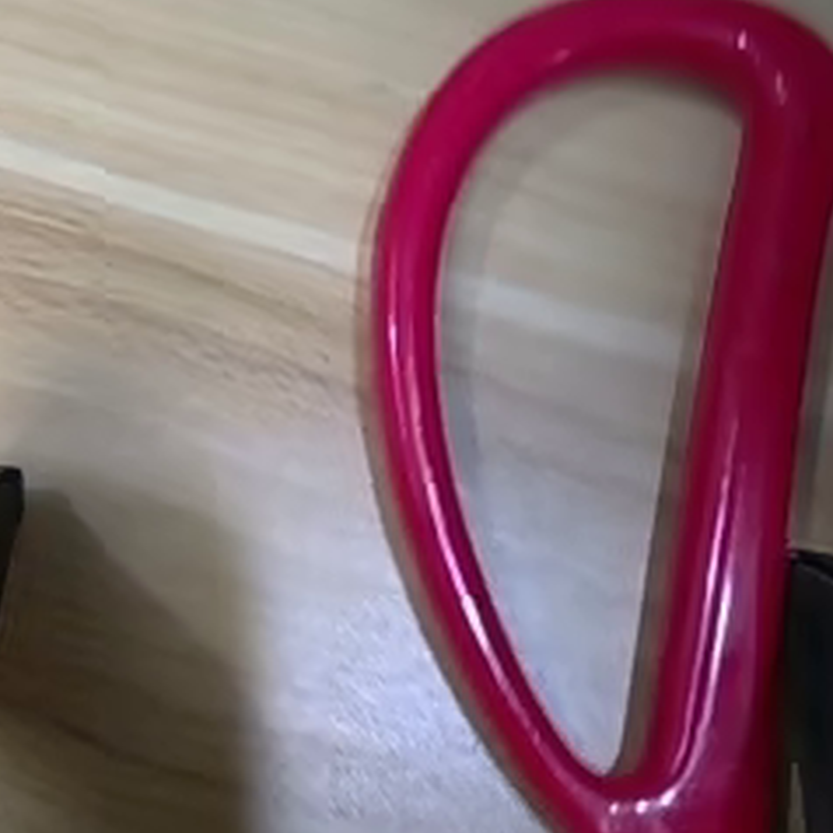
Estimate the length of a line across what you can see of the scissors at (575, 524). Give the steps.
True span ≈ 3.5 cm
Endpoints: (392, 527), (787, 522)
Apparent span = √((787 - 392)² + (527 - 522)²) = 395 px
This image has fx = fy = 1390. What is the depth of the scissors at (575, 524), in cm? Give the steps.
Distance = focal length · true span / apparent span = 1390 · 3.5 / 395 = 12.3 cm
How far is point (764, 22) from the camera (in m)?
0.129
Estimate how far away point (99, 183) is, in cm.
12.9
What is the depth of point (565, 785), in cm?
11.8
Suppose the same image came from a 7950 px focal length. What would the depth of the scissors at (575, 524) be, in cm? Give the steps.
Distance = focal length · true span / apparent span = 7950 · 3.5 / 395 = 70.4 cm
